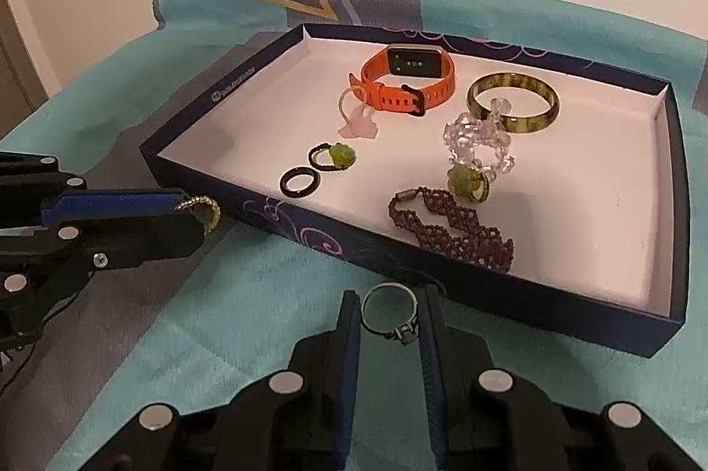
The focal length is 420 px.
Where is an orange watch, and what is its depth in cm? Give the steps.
Position in the image: (396, 59)
Edge pixels: (349, 78), (454, 82)
Size in the image = sqrt((454 - 349)**2 + (82 - 78)**2) = 105 px
Physical size ~ 7.2 cm
Distance = focal length * physical size / size in the image = 420 * 7.2 / 105 = 28.8 cm
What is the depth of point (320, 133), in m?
0.269
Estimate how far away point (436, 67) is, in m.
0.296
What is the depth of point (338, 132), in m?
0.263
